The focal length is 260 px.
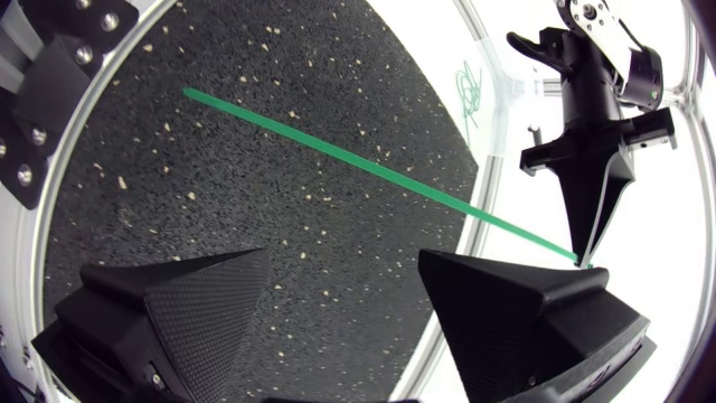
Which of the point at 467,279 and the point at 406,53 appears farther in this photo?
the point at 406,53

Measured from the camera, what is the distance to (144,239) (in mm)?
148

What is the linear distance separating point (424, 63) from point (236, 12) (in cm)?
31.5

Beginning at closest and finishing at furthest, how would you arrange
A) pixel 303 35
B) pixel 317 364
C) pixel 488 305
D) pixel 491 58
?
pixel 488 305
pixel 303 35
pixel 317 364
pixel 491 58

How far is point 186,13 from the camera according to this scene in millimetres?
144

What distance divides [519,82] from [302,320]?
0.48 metres

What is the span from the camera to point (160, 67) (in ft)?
0.47

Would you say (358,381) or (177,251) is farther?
(358,381)

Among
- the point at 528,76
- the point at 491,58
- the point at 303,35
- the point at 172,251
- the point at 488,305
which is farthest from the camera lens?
the point at 491,58

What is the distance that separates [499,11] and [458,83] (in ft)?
0.99

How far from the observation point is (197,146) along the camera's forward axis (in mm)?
174

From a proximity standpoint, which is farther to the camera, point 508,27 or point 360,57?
point 508,27

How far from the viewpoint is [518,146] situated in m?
0.44

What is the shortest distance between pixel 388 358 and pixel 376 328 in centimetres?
10.1

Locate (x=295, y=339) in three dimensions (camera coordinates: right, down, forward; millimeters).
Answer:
(-58, 171, 248)

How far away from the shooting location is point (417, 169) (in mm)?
366

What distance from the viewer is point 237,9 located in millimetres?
173

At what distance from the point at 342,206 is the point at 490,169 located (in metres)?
0.51

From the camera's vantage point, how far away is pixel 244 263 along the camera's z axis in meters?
0.08

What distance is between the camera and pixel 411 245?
1.223 ft

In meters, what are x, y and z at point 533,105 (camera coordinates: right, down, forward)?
(0.283, -0.127, 0.298)

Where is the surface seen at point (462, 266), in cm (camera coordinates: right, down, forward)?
(3.5, 2.4, 6.9)

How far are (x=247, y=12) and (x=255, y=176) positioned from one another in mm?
155
